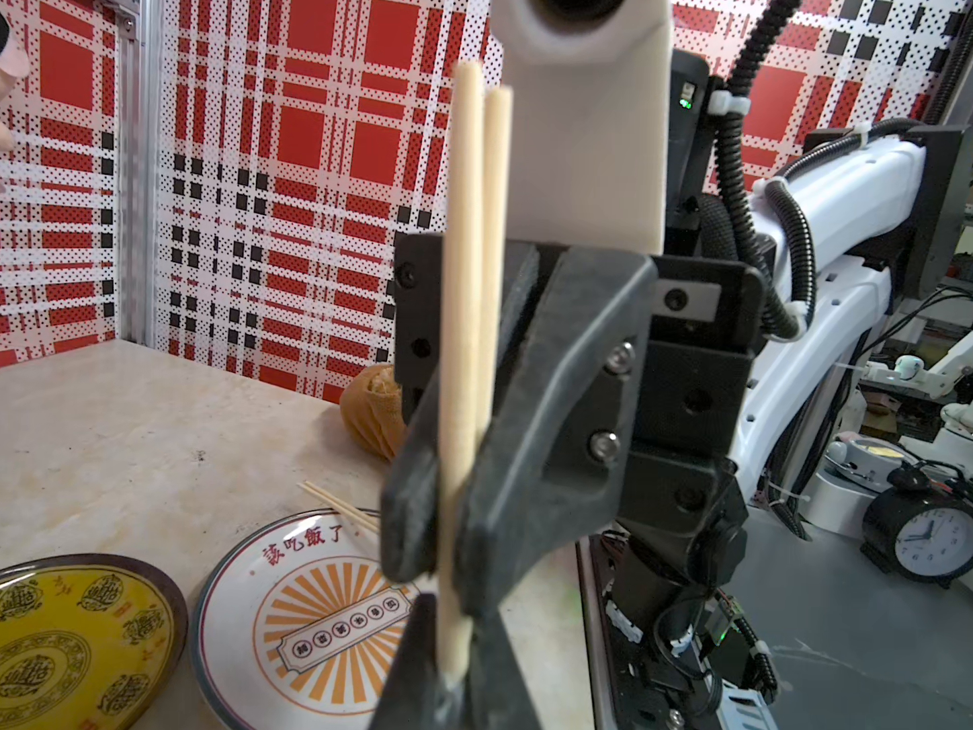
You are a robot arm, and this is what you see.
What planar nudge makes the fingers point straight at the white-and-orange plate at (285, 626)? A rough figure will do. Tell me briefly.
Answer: Approximately 111 mm to the left and 200 mm down.
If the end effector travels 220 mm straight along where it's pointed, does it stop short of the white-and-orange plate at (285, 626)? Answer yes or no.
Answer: no
